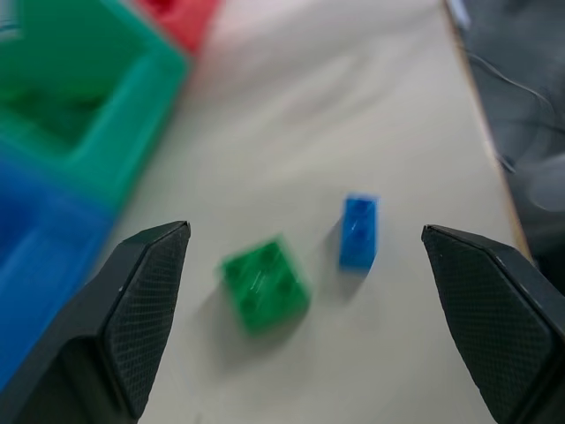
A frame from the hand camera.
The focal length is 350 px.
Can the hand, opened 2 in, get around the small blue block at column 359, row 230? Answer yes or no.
Yes.
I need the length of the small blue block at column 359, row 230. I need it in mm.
Approximately 38 mm.
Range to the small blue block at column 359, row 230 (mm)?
Approximately 169 mm.
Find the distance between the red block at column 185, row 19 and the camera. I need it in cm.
Approximately 25.0 cm.
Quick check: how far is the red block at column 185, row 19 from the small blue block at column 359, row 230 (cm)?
Approximately 20.0 cm.
